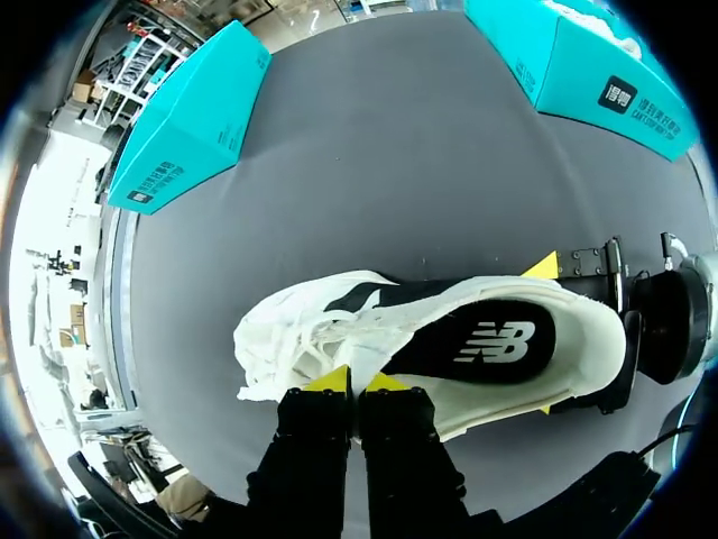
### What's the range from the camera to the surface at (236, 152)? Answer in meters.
Approximately 0.280 m

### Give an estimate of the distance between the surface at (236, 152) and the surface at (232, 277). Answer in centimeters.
Approximately 18.4 cm

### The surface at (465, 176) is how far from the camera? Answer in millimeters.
Approximately 188 mm

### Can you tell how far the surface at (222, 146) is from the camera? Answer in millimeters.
Approximately 255 mm

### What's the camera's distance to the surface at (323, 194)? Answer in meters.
Approximately 0.235 m

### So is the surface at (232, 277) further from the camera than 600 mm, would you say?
No

